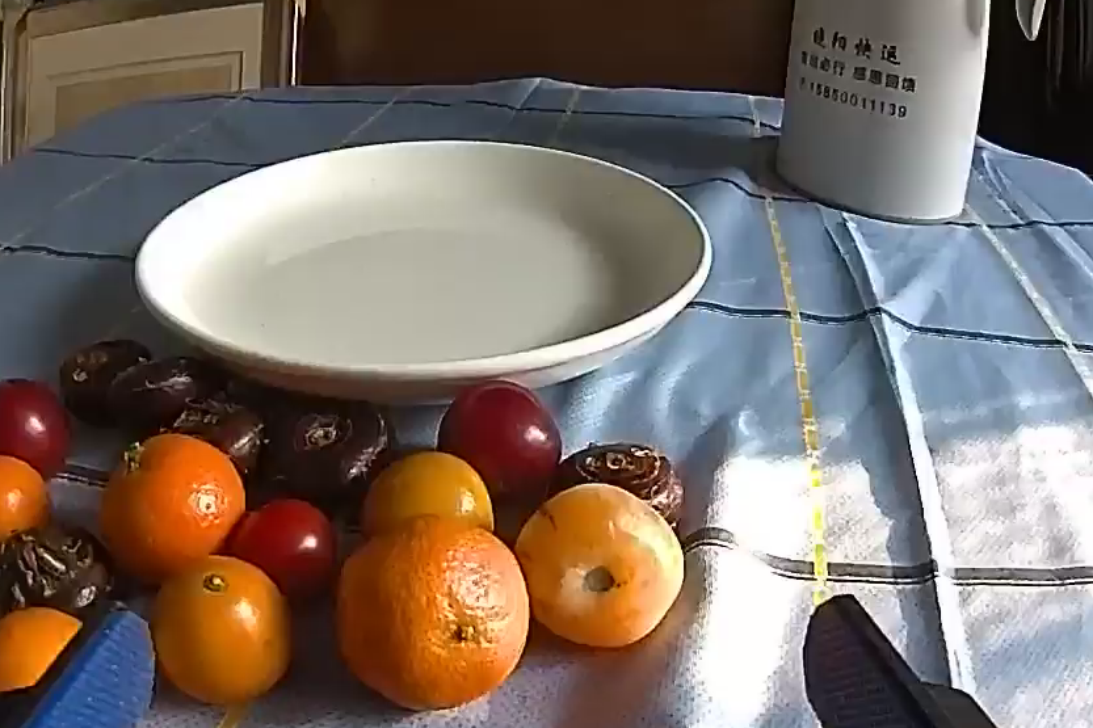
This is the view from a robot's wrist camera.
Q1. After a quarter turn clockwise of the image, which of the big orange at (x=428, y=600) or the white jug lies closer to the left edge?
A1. the big orange

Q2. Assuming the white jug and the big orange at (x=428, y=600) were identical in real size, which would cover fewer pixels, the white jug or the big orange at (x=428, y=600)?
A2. the white jug

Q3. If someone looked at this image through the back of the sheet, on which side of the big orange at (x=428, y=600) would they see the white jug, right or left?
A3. left

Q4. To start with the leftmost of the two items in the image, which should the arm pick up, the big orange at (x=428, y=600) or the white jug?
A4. the big orange

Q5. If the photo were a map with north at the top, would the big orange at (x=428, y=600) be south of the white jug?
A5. yes

